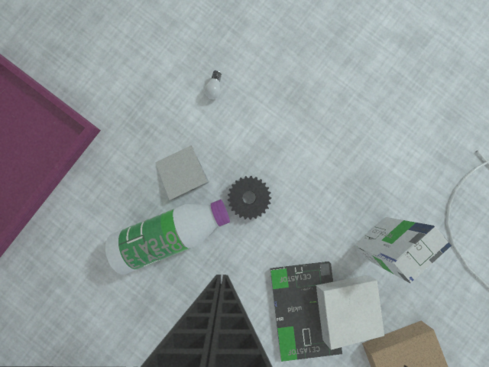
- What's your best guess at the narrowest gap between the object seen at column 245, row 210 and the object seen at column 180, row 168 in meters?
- 0.03 m.
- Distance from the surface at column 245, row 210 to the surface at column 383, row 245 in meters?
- 0.16 m.
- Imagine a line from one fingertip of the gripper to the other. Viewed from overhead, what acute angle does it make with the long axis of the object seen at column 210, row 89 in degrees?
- 76°.
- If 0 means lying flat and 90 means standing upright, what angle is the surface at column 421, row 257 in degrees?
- 0°.
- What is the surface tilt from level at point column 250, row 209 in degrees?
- 0°.
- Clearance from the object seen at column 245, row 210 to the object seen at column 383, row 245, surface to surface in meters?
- 0.12 m.
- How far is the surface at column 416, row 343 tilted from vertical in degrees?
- 90°.
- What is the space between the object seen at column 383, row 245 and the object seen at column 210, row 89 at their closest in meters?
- 0.26 m.
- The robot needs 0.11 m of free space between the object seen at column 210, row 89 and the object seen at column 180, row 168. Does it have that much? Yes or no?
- No.
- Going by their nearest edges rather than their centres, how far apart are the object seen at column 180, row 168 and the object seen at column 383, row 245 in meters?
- 0.21 m.
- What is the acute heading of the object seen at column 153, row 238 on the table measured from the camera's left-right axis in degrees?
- 22°.
